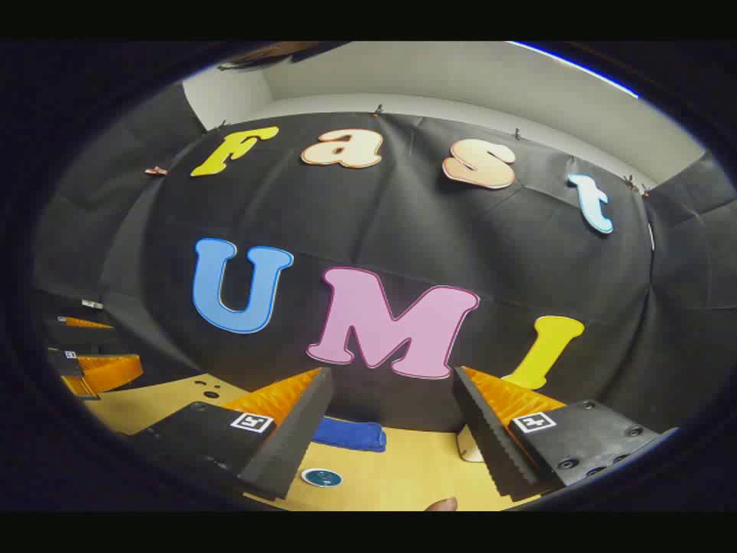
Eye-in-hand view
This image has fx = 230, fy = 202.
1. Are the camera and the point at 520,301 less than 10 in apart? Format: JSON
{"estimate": false}
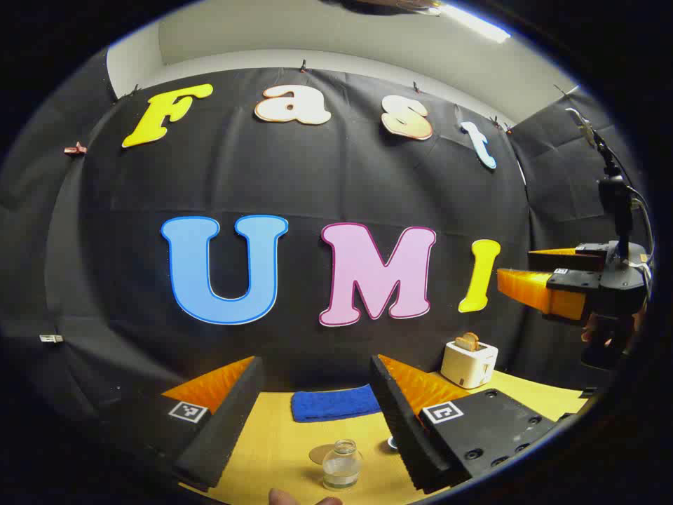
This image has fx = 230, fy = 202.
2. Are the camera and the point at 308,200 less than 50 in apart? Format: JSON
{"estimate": true}
